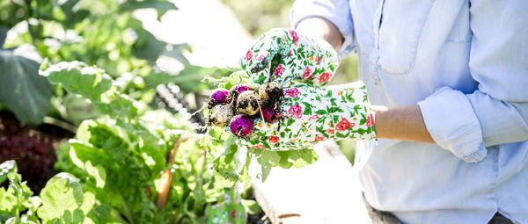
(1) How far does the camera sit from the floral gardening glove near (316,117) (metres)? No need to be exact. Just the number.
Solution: 1.22
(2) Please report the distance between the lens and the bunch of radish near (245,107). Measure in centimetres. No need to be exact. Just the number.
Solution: 119
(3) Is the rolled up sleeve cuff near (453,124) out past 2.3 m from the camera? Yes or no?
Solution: No
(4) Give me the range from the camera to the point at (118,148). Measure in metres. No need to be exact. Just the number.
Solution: 1.73
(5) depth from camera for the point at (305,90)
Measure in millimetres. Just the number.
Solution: 1243
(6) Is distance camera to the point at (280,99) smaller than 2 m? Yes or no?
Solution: Yes
